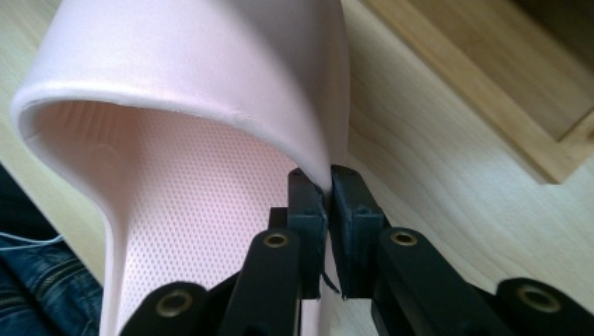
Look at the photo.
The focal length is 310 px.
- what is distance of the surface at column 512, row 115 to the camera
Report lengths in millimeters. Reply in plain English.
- The estimated depth of the surface at column 512, row 115 from the camera is 216 mm.
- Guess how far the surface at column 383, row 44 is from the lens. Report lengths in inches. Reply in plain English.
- Relative to the camera, the surface at column 383, row 44 sits at a depth of 9.2 in.
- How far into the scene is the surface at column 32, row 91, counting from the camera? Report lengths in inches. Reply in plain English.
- Looking through the camera, the surface at column 32, row 91 is about 3.0 in away.
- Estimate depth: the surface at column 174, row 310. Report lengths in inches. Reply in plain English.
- From where the picture was taken, the surface at column 174, row 310 is about 2.1 in away.
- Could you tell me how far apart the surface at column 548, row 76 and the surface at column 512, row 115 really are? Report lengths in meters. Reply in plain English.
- Between the surface at column 548, row 76 and the surface at column 512, row 115, the distance is 0.042 m.
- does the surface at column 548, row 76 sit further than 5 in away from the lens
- Yes.
